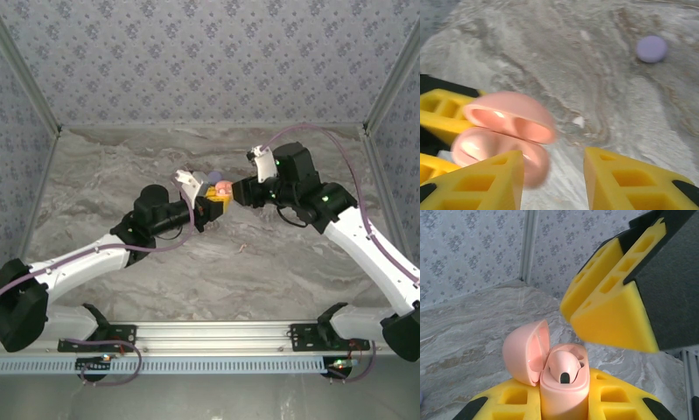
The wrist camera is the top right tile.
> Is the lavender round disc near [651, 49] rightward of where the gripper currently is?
yes
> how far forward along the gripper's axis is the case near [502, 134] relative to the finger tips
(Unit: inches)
0.7 inches
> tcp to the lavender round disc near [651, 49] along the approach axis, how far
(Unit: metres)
0.284 metres
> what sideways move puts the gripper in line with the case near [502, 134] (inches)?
left 1.0 inches
